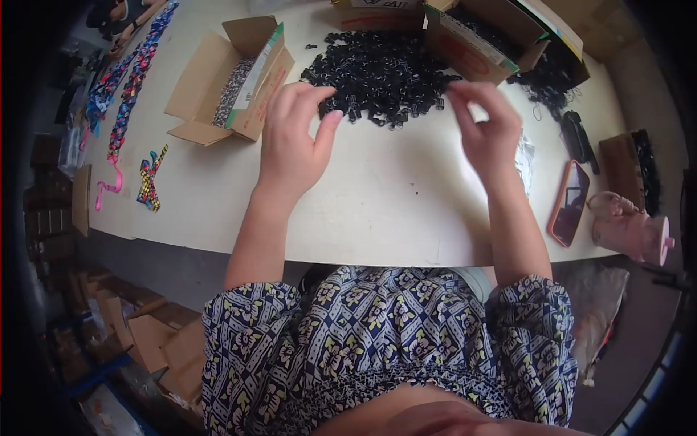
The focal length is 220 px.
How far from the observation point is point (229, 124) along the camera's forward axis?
23.7 cm

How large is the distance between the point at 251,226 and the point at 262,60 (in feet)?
0.757

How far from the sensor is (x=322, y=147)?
0.215 metres

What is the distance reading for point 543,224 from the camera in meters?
0.296

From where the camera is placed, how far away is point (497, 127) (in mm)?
169

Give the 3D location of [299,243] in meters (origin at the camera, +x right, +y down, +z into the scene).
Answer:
(-0.092, 0.036, 0.342)

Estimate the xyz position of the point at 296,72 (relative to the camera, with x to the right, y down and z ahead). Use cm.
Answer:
(-11.0, -26.3, 32.4)

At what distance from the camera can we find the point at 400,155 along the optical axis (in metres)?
0.322

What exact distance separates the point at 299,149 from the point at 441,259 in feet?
0.850

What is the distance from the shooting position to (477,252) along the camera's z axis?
0.318 meters

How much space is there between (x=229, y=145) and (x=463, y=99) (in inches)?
15.01

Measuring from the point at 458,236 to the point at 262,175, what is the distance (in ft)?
0.938

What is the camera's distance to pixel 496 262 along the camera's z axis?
0.937 ft

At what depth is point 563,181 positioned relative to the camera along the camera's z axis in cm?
28.5

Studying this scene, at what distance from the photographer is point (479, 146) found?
0.191m

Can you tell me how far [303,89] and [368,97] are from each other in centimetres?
14.7

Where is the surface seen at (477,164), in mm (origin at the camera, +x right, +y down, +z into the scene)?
(126, -58, 207)
